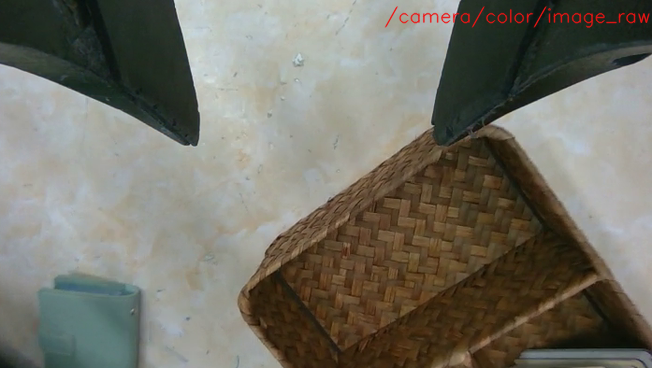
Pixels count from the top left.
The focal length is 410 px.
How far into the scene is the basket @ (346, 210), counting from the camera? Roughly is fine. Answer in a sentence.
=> Looking through the camera, the basket @ (346, 210) is about 10 inches away.
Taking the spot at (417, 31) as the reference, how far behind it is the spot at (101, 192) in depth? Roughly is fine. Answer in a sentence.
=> Relative to the camera, the spot at (101, 192) is deeper than the spot at (417, 31) by 2 inches.
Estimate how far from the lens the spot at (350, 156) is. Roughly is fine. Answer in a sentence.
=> In this image, the depth of the spot at (350, 156) is roughly 12 inches.
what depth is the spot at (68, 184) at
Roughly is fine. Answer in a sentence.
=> Looking through the camera, the spot at (68, 184) is about 13 inches away.
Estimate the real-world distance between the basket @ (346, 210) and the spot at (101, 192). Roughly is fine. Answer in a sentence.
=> Measured in 3D, the distance from the basket @ (346, 210) to the spot at (101, 192) is 8 inches.
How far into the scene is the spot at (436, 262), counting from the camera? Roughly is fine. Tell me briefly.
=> The spot at (436, 262) sits 12 inches from the camera.
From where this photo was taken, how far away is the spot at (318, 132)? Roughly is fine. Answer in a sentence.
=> From the viewpoint of this photo, the spot at (318, 132) is 12 inches away.
